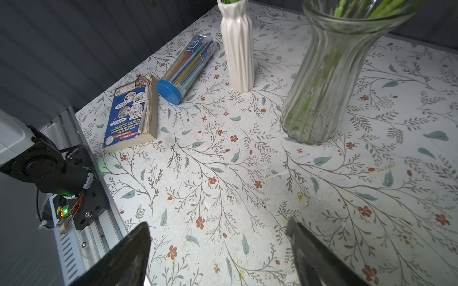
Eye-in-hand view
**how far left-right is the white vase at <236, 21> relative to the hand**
22 mm to the right to line up with the white vase at <236, 21>.

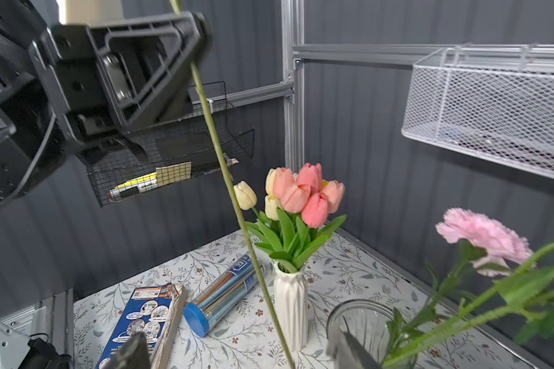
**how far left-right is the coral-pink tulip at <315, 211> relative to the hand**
90 mm to the right to line up with the coral-pink tulip at <315, 211>.

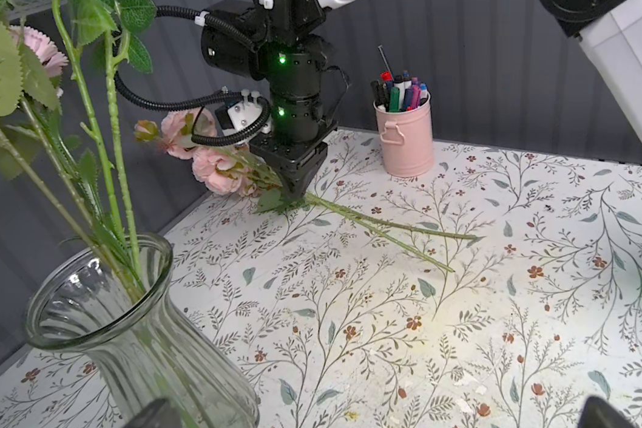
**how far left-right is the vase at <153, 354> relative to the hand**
160 mm to the left to line up with the vase at <153, 354>.

